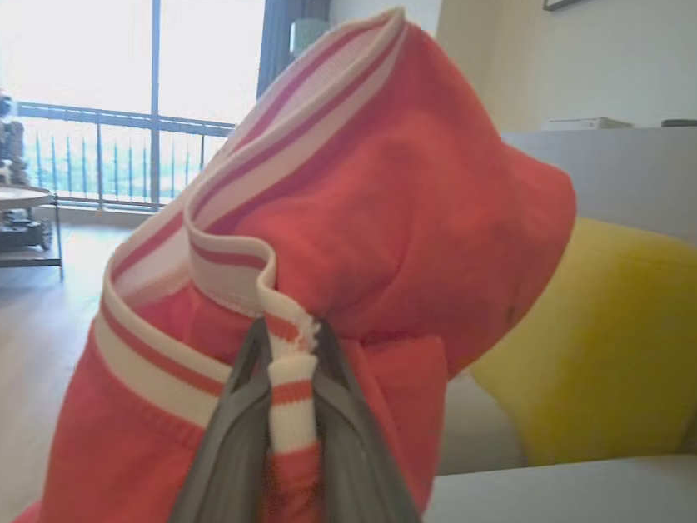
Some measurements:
What is the distance between the camera and the spot at (452, 501), in meters? Roughly is fine.
Answer:
0.5 m
What is the distance between the camera and the spot at (662, 203), in meters? Roughly is fine.
Answer:
0.9 m
What is the distance between the camera and the spot at (283, 43), in meters? Roughly is fine.
Answer:
3.5 m
What is the distance between the camera and the spot at (87, 131), in meters? Roughly is fine.
Answer:
3.4 m
